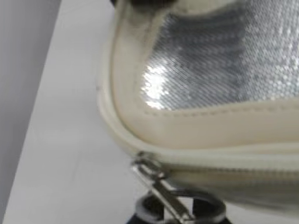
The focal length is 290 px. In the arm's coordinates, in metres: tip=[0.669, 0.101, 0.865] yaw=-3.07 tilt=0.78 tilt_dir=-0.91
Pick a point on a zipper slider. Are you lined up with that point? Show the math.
Zipper slider: at (148, 168)
Spot straight below the gripper: (245, 212)
Gap right in the image ≈ 0.008 m, after correcting for the viewing angle (in raw pixels, the point is left of the landing spot)
Gap up in the image ≈ 0.014 m
Image right, in the arm's axes = (cos(yaw), sin(yaw)) = (cos(-3.07), sin(-3.07)) = (-0.997, -0.072)
Image up, in the arm's axes = (-sin(yaw), cos(yaw)) = (0.072, -0.997)
Move = gap right × image right + gap up × image up = 0.008 × (-0.997, -0.072) + 0.014 × (0.072, -0.997) = (-0.007, -0.015) m
Goal = tip + move = (0.669, 0.101) + (-0.007, -0.015) = (0.662, 0.086) m
Distance to move = √((-0.007)² + (-0.015)²) = 0.017 m
Lined up (within 0.02 m)? 0.017 < 0.02, so yes
